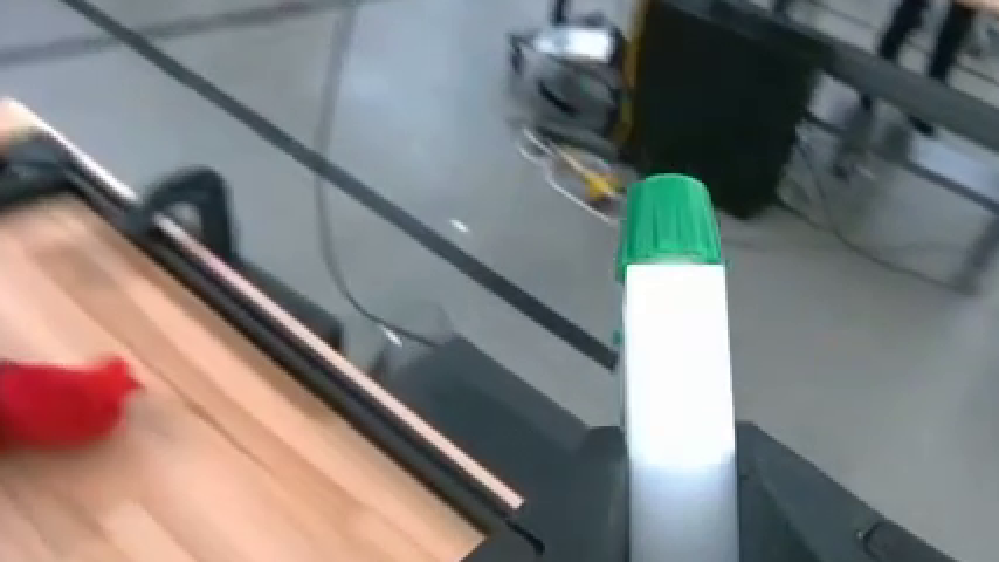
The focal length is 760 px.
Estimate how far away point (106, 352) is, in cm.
55.2
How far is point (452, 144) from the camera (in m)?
2.64
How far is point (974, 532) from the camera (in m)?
1.75
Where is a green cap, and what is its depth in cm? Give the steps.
Pixel: (667, 232)
Opposite edges: (620, 230), (715, 214)
Apparent size = √((715 - 620)² + (230 - 214)²) = 96 px
True size ≈ 1.4 cm
Distance = focal length · true size / apparent size = 760 · 1.4 / 96 = 11.1 cm
